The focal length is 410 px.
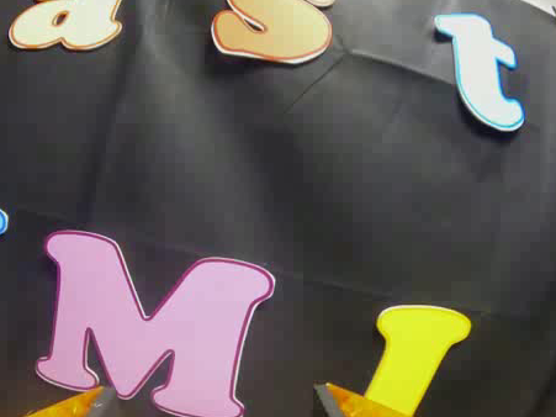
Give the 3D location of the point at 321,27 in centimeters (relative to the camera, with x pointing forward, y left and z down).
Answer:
(59.6, -8.3, -34.0)

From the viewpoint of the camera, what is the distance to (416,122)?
1.893 feet

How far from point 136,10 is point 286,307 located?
0.613 metres

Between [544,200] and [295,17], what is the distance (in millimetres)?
550

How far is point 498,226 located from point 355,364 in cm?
33.1

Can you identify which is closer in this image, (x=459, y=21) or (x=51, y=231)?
(x=51, y=231)

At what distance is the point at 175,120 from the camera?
557 millimetres

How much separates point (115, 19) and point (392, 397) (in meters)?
0.853

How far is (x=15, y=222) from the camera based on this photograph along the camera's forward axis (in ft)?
1.699

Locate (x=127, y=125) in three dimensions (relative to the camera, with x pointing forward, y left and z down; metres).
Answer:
(0.550, 0.221, -0.144)

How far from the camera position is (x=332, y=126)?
1.857 feet

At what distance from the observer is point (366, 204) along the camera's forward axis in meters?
0.556

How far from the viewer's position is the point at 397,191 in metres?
0.560

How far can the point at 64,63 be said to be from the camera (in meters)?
0.551

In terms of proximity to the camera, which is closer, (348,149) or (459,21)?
(348,149)

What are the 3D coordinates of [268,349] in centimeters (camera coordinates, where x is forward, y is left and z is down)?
(53.3, 0.9, 22.8)

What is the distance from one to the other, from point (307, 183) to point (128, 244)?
0.273 meters

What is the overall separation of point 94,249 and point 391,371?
1.617ft

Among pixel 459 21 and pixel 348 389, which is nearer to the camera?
pixel 348 389

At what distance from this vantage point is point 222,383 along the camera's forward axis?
20.58 inches

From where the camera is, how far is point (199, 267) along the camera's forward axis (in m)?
0.532
